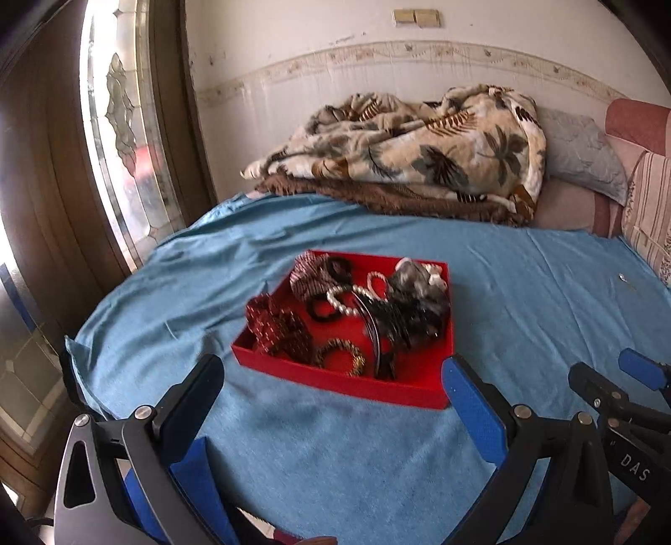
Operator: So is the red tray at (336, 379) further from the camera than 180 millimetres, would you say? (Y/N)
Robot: Y
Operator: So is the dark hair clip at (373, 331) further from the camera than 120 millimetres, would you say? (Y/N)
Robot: Y
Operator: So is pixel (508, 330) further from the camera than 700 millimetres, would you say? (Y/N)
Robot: N
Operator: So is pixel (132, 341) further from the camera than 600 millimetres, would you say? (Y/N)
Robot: N
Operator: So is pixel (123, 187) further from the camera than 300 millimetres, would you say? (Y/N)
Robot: Y
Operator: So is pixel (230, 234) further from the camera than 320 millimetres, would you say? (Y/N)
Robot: Y
